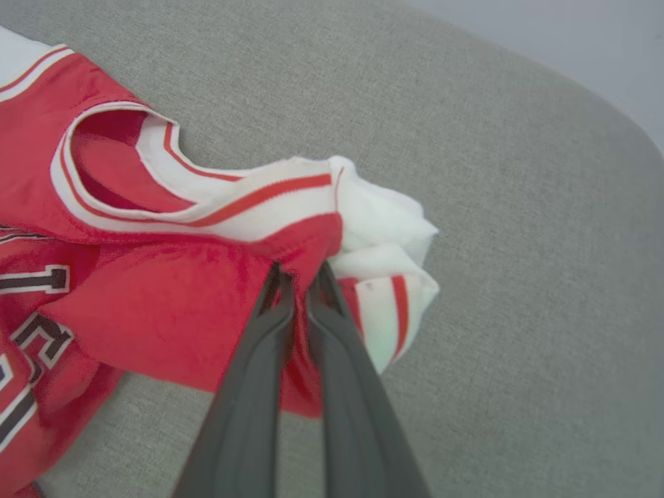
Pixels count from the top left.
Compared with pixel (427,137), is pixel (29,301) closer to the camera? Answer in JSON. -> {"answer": true}
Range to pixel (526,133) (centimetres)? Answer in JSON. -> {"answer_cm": 27.7}
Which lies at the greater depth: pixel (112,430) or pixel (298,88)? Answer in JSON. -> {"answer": "pixel (298,88)"}
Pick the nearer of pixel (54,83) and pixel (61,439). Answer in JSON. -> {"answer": "pixel (61,439)"}
